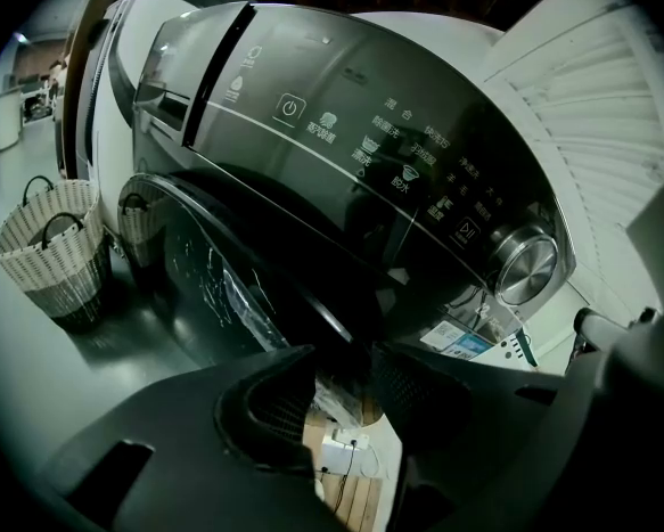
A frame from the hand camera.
- what depth is the spot at [469, 169] at
A rough figure will do.
- The scene depth at the spot at [469, 169] is 0.07 m.
- Do you think the spot at [334, 131] or the spot at [294, 195] is closer to the camera?
- Comparing the spot at [334, 131] and the spot at [294, 195], the smaller distance from the camera belongs to the spot at [334, 131].
- Camera-to-power sign at [290, 108] range? A rough figure will do.
- The scene depth at the power sign at [290, 108] is 0.08 m.
